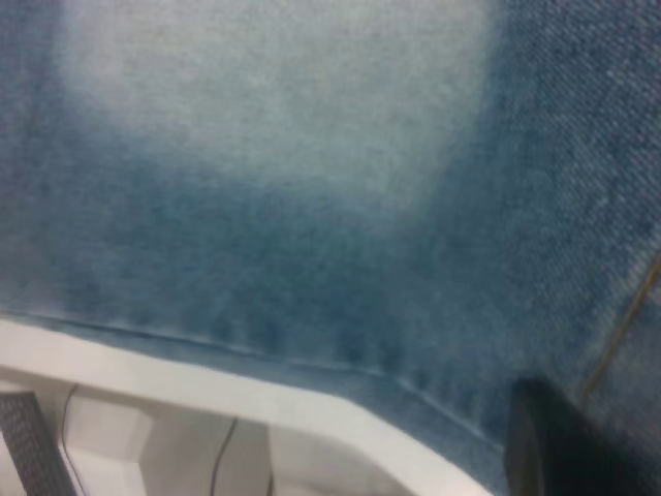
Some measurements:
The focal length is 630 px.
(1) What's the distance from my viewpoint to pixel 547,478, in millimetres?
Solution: It's 88 millimetres away.
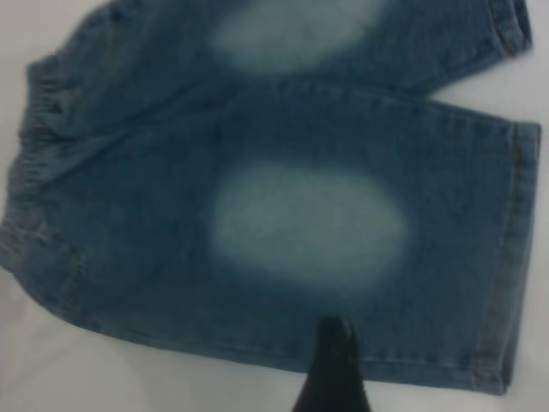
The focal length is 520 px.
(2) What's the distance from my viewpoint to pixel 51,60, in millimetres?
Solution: It's 587 millimetres away.
